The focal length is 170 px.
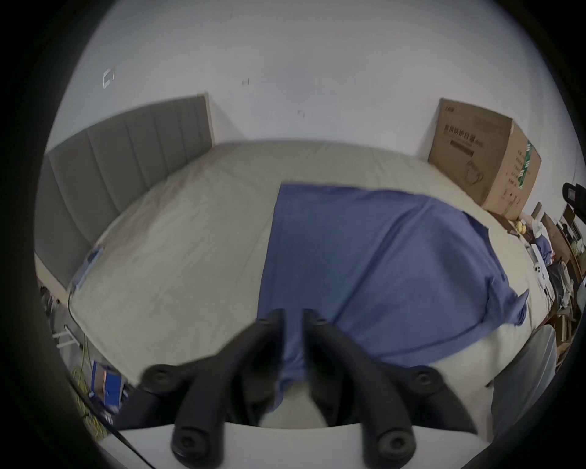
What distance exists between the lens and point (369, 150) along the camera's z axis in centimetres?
86.1

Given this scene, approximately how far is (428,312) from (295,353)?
0.212 m

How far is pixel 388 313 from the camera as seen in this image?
0.686 feet

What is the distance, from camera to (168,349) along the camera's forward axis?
0.160 metres

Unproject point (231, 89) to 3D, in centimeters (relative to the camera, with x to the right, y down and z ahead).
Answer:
(-37.6, -88.7, 75.7)

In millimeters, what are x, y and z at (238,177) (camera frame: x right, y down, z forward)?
(-177, -185, 522)

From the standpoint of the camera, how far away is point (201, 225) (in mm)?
348

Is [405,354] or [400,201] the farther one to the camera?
[400,201]

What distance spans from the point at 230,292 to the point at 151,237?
0.266 metres

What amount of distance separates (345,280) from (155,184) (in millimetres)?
765

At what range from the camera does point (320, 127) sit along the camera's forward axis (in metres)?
0.914

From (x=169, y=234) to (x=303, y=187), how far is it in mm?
357

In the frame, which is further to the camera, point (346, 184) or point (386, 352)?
point (346, 184)

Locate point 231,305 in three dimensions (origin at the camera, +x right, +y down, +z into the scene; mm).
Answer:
(-87, 99, 221)

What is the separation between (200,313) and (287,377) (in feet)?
0.481

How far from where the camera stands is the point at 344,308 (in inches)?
8.71

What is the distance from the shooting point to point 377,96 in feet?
2.380

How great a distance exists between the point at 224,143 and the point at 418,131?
4.248 feet

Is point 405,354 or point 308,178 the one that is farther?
point 308,178

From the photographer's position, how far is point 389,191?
457 millimetres

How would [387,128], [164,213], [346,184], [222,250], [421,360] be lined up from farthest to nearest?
[387,128] → [346,184] → [164,213] → [222,250] → [421,360]

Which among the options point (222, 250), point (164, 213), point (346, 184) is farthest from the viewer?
point (346, 184)

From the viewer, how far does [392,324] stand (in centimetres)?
19.6
